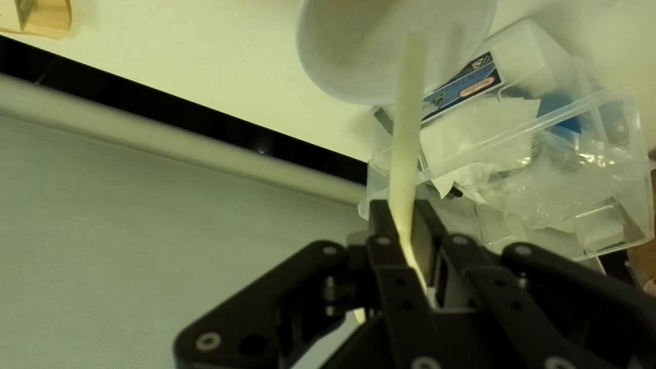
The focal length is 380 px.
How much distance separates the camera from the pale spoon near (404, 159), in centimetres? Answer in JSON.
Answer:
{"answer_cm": 16.9}
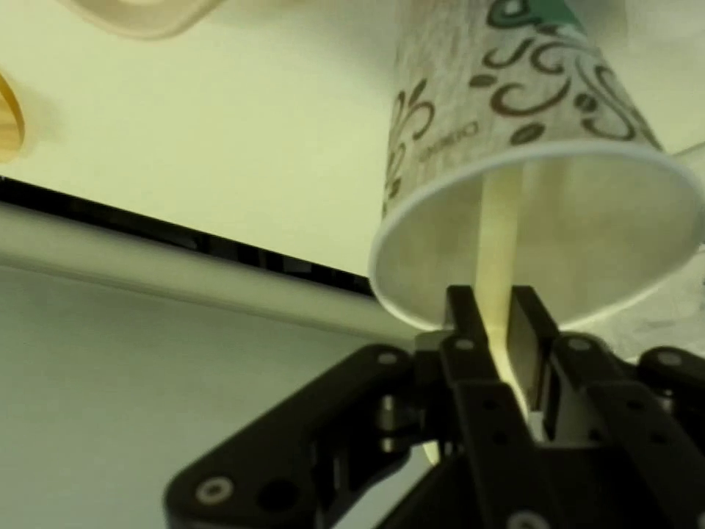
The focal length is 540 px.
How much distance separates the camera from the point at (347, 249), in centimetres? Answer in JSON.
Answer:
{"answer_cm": 35.6}
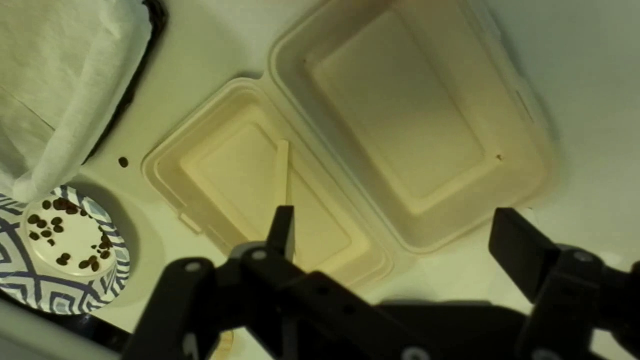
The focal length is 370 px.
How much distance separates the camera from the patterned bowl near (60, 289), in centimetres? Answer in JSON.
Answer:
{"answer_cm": 39.2}
